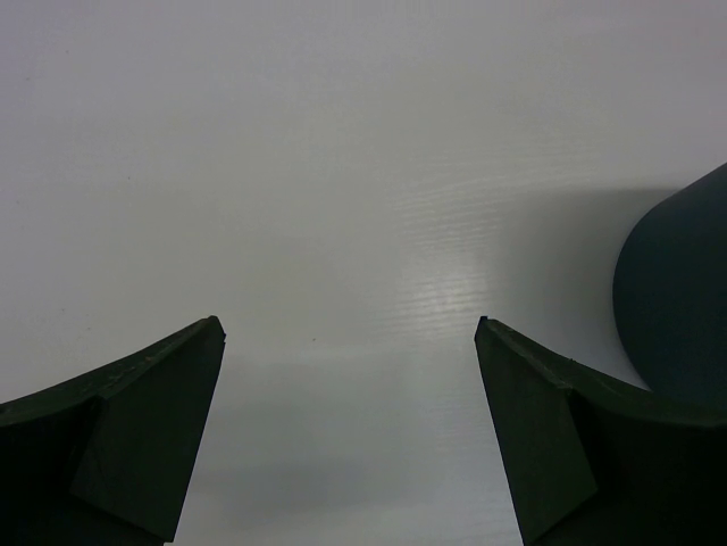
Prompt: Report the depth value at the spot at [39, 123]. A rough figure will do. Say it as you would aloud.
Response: Two hundred ninety-seven millimetres.

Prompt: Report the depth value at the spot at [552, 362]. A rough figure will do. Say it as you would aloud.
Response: One hundred one millimetres.

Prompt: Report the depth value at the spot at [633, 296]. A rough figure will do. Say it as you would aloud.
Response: Two hundred fifty-three millimetres.

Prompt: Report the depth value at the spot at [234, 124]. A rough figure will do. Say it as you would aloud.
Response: Two hundred ninety-seven millimetres.

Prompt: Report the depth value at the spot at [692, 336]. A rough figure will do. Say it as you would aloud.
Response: Two hundred five millimetres.

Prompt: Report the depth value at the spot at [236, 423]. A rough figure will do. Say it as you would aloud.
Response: Two hundred sixty-four millimetres.

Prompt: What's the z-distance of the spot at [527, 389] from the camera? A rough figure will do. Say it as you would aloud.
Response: One hundred three millimetres.

